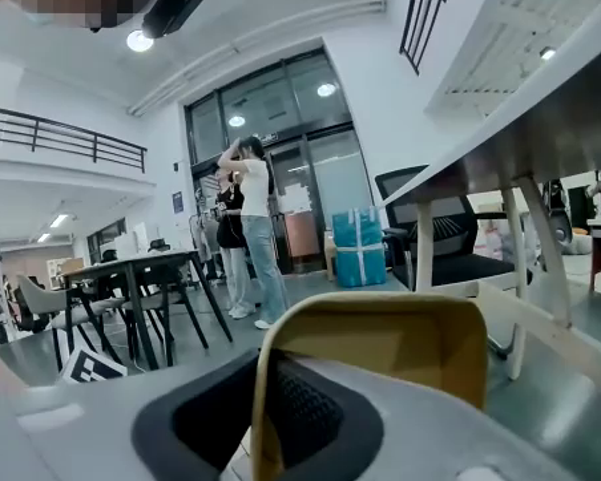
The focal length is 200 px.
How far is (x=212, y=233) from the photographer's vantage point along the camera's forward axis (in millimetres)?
3725

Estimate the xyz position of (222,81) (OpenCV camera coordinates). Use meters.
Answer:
(-1.512, -3.449, 3.495)

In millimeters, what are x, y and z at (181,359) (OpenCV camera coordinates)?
(-774, 805, 1065)

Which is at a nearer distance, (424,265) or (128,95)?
(424,265)

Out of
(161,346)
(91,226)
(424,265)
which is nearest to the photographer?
(424,265)

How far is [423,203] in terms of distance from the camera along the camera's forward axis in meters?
0.590

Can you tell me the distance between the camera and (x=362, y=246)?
87.54 inches

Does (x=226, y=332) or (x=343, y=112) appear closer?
(x=226, y=332)

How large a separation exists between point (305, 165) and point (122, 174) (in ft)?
11.887

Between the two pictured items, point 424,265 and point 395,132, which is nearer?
point 424,265

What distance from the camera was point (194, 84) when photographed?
339.6cm

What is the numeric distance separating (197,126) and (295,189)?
2.819 m

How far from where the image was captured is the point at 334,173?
341.4 centimetres

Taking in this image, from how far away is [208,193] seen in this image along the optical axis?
154.74 inches

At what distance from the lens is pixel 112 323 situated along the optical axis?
1712mm

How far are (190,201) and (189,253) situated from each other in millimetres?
3207

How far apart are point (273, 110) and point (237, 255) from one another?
3151mm

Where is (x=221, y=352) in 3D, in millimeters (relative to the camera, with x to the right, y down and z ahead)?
(-514, 763, 1167)

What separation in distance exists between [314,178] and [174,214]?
116.95 inches

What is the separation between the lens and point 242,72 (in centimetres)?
340.9

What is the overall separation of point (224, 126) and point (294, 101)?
1.534 meters

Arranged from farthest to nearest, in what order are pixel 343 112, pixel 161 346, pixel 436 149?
1. pixel 343 112
2. pixel 436 149
3. pixel 161 346

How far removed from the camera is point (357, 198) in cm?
337.3
